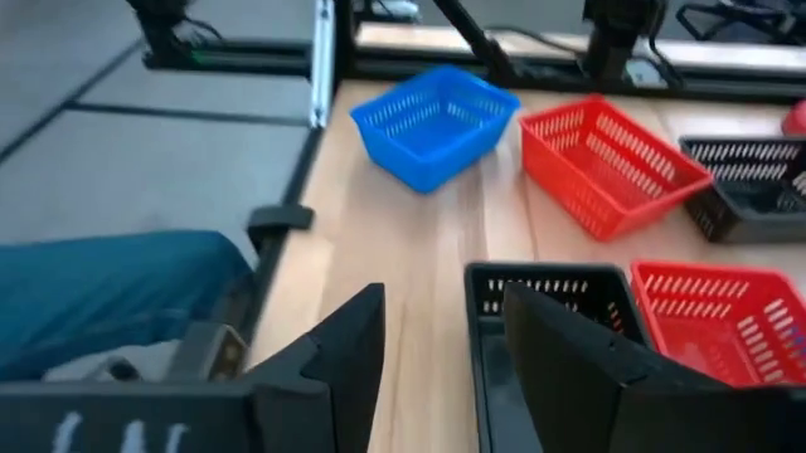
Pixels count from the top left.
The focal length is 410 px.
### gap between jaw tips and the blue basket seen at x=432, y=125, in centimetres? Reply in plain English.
Distance from the claw tips to the blue basket seen at x=432, y=125 is estimated at 41.0 centimetres.

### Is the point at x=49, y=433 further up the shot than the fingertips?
No.

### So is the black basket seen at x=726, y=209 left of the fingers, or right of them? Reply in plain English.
Horizontally, the black basket seen at x=726, y=209 is offset from the gripper to the right.

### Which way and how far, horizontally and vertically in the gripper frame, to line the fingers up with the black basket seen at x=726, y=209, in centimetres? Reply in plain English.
To line the gripper up with the black basket seen at x=726, y=209 in its own frame, it should move 26.8 centimetres right and 5.3 centimetres down.

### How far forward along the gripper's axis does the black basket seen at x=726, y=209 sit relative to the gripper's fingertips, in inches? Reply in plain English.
To be level with the black basket seen at x=726, y=209, the gripper must still advance 9.5 inches.

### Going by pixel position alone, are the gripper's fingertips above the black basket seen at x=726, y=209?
No.

